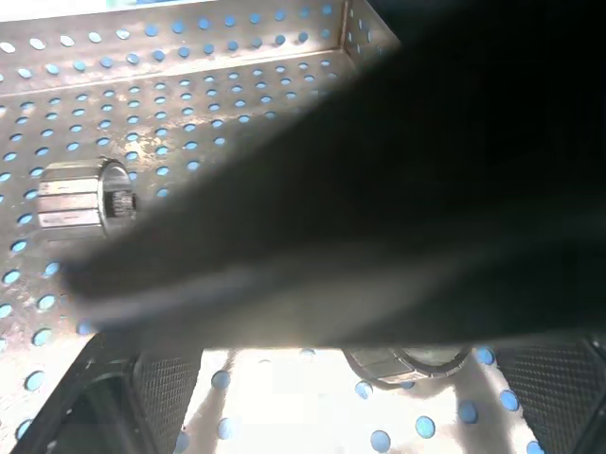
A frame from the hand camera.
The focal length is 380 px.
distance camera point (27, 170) about 173 millimeters
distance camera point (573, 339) about 64 millimeters
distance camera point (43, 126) about 191 millimeters
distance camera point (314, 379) about 118 millimeters
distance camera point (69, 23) about 202 millimeters
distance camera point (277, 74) about 221 millimeters
